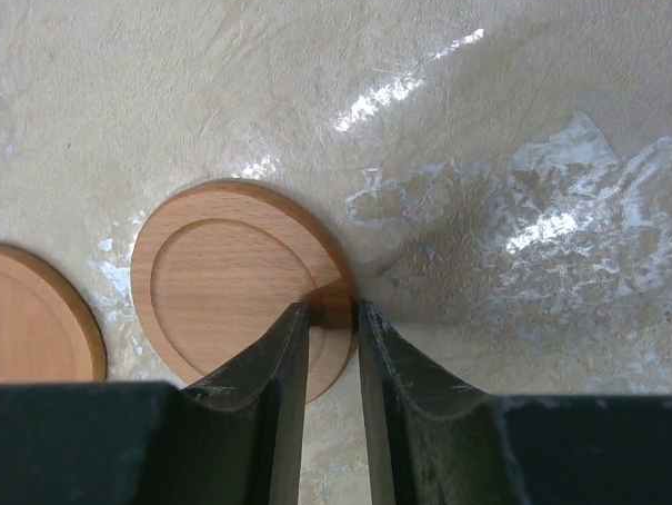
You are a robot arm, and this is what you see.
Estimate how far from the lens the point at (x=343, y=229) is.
Depth: 144 millimeters.
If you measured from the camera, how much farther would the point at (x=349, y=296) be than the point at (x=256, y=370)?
Approximately 58 millimeters.
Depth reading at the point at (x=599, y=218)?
I'd say 122 millimeters.
